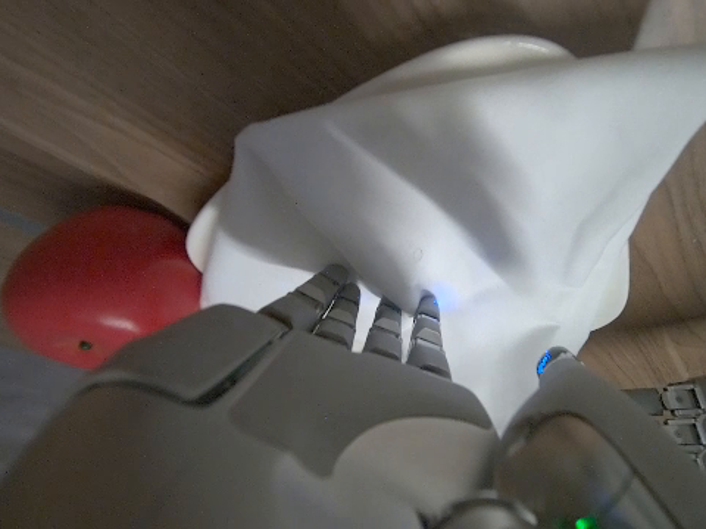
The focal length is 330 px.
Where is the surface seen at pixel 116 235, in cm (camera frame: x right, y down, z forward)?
(-10.2, -1.1, 16.4)

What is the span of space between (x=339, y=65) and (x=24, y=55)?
0.105 metres

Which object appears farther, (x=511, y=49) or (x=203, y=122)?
(x=203, y=122)

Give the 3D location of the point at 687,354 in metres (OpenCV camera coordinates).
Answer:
(0.256, 0.064, 0.210)

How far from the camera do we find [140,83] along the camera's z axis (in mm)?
129

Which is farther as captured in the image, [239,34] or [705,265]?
[705,265]

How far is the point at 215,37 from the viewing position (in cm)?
11.3

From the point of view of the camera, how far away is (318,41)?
0.107m

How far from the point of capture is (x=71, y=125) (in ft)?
0.484

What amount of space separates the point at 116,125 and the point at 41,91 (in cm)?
2.2

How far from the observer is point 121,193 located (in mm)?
172

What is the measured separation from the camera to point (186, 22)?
0.111 meters

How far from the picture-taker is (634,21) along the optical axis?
0.281ft

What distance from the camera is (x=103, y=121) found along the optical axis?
14.3cm

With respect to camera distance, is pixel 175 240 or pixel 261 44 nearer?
pixel 261 44

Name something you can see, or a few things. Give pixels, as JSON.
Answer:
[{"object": "napkin", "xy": [487, 162]}]

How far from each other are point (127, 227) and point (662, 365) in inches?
14.48
